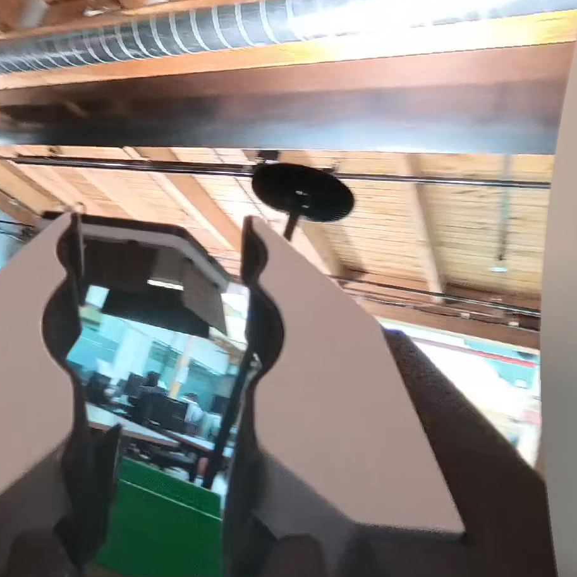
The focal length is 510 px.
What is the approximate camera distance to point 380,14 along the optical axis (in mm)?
2074

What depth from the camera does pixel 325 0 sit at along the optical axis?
2103mm

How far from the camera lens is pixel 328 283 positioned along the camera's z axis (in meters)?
0.110

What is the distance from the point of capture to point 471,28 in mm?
2400

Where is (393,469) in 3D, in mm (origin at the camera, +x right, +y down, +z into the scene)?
(13, 24, 75)

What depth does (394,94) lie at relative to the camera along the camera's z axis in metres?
2.532

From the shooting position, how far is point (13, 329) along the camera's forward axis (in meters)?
0.083

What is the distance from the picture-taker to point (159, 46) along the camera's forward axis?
247.5 cm

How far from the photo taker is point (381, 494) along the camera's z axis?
7.2 cm

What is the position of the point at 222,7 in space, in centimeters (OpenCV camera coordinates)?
(-31.7, -129.1, 228.0)

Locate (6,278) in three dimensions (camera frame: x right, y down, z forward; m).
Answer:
(-0.058, -0.002, 0.094)

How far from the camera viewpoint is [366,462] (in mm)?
75
